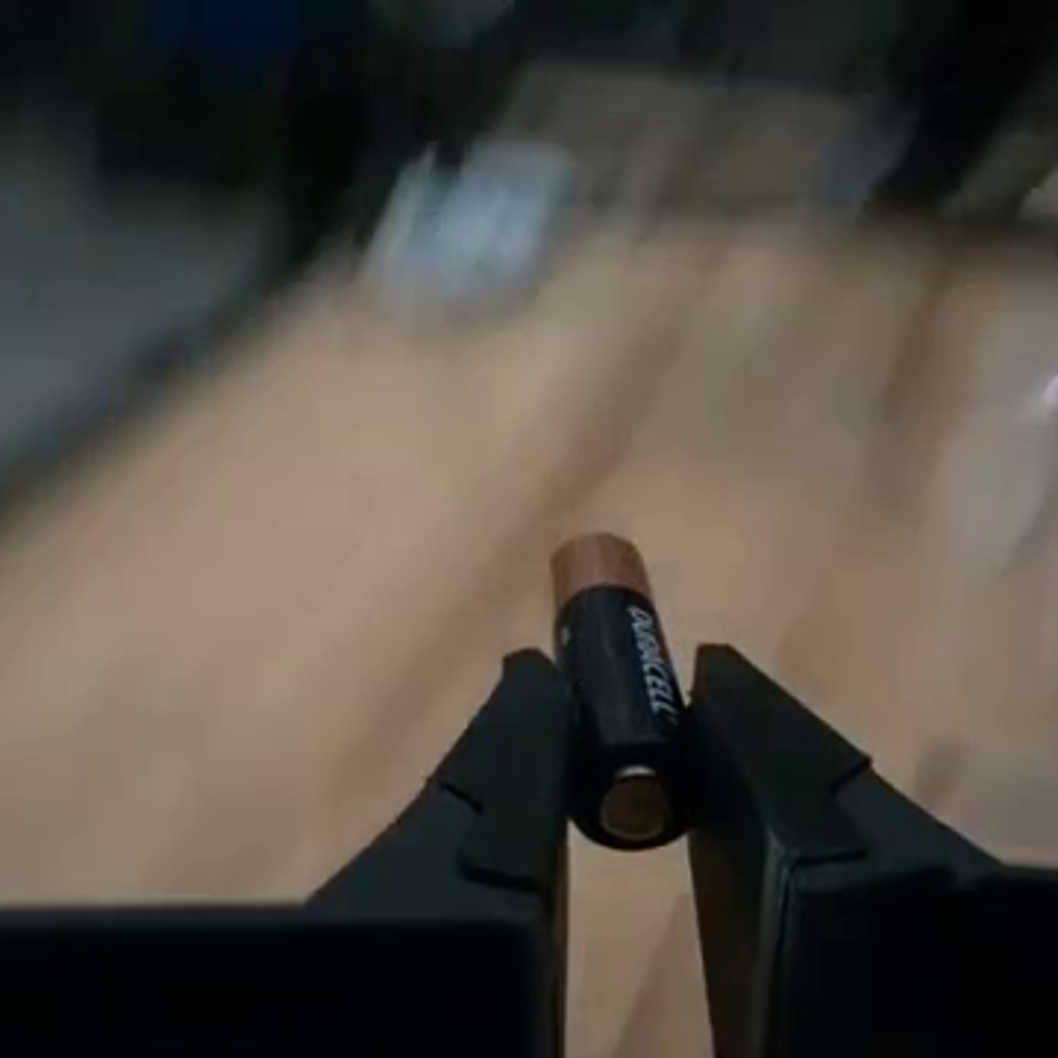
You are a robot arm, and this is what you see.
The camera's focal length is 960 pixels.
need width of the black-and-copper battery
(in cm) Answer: In reality, the black-and-copper battery is 1.0 cm wide.
